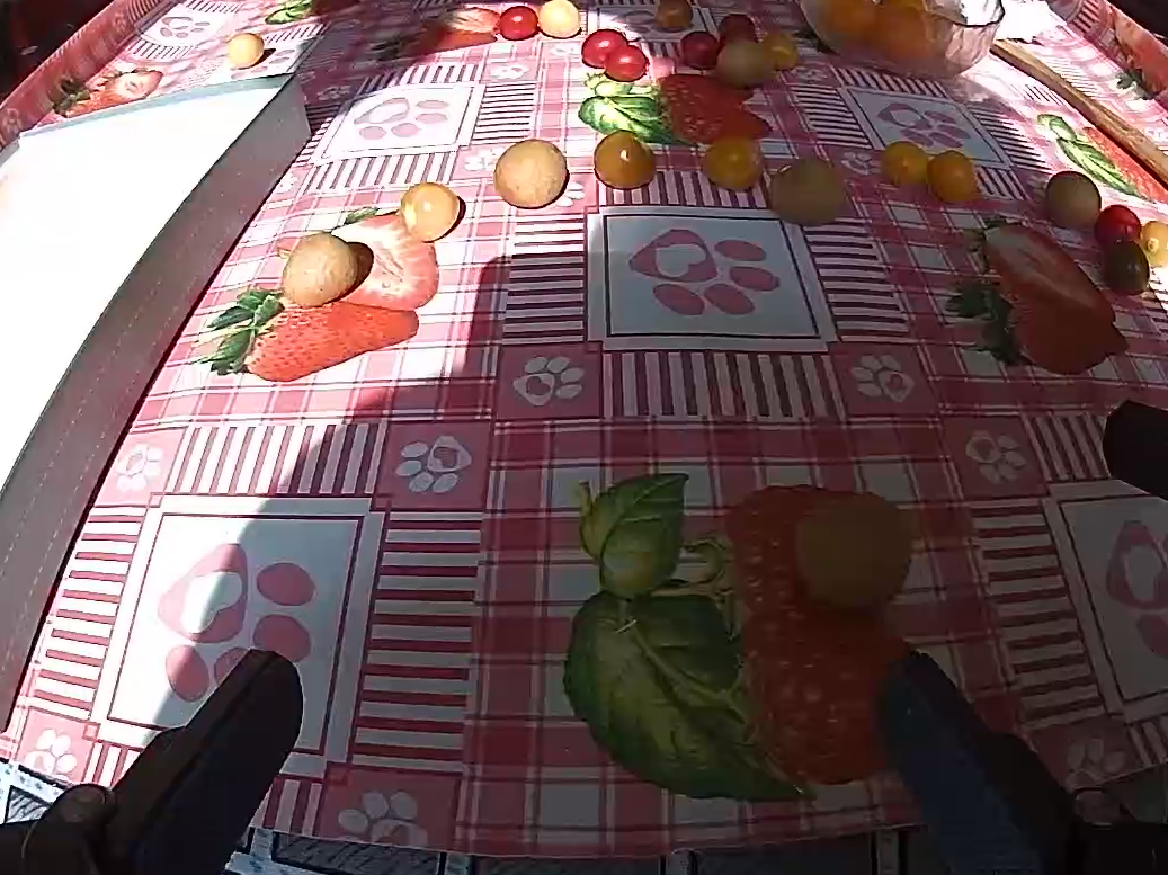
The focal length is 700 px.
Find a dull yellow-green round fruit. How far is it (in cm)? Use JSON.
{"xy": [532, 172], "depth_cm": 22.4}
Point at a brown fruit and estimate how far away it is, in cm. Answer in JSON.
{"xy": [326, 268], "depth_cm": 20.0}
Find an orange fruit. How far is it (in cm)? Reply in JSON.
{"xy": [951, 172], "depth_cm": 23.0}
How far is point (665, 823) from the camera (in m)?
0.123
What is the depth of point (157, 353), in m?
0.201
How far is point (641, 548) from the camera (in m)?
0.161
